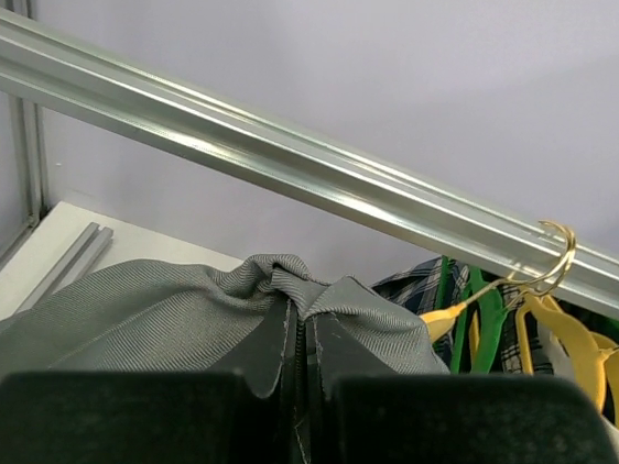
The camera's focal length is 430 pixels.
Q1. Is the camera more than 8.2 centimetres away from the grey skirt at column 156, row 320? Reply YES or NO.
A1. YES

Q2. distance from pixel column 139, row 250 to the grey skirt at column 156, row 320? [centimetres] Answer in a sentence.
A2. The direct distance between pixel column 139, row 250 and the grey skirt at column 156, row 320 works out to 65.9 centimetres.

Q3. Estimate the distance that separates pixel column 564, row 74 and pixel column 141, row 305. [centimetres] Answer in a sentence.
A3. The segment joining pixel column 564, row 74 and pixel column 141, row 305 has a length of 60.1 centimetres.

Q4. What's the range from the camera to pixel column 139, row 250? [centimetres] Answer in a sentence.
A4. Measured from the camera, pixel column 139, row 250 is 76.4 centimetres away.

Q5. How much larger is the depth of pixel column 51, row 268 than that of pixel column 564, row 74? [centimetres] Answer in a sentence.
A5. The camera's distance to pixel column 51, row 268 is greater than its distance to pixel column 564, row 74 by 8.8 centimetres.

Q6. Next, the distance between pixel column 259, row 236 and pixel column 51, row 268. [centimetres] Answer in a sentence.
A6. In the real scene, pixel column 259, row 236 and pixel column 51, row 268 are separated by 33.7 centimetres, point to point.

